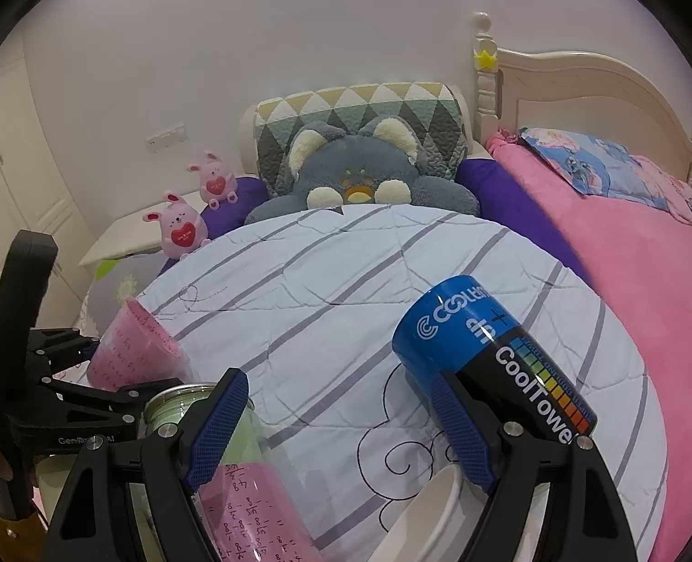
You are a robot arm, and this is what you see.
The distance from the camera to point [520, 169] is 69.1 centimeters.
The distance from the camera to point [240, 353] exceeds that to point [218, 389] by 10.7 centimeters.
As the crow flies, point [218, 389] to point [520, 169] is 91.3 centimeters.
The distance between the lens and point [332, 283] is 23.6 centimeters.
